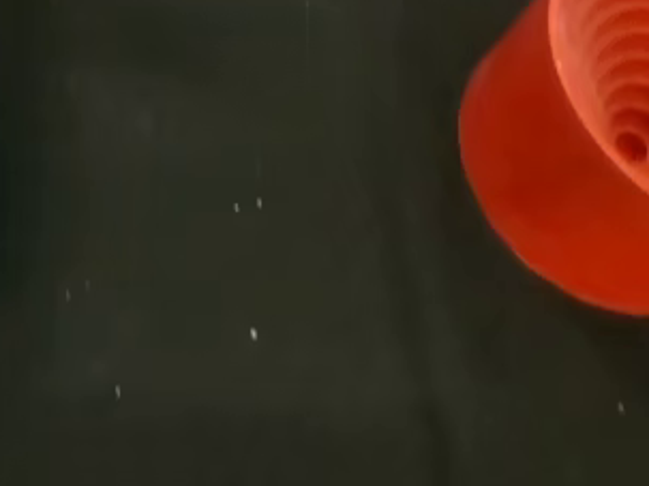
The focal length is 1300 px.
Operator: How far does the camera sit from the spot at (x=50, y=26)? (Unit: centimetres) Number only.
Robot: 33.7
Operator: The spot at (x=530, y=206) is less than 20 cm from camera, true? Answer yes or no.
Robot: No.
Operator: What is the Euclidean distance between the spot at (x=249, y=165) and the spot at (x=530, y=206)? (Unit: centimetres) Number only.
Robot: 7.4
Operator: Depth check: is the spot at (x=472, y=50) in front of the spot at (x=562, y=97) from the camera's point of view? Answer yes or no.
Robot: No.
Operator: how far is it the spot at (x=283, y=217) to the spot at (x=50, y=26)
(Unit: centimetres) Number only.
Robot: 7.9
